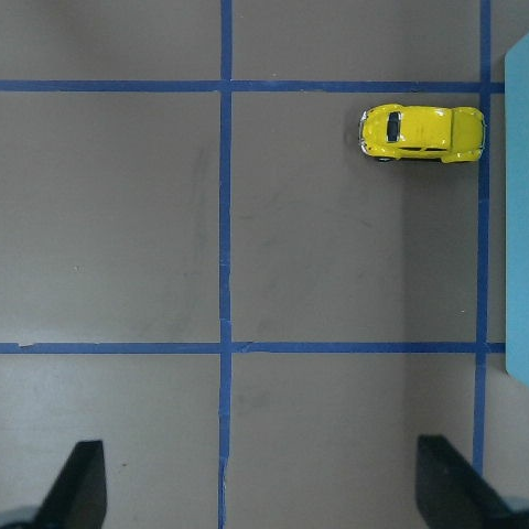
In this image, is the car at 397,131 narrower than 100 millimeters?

yes

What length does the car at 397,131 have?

That's around 10.9 centimeters.

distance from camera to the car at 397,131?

Close to 43.8 centimeters.

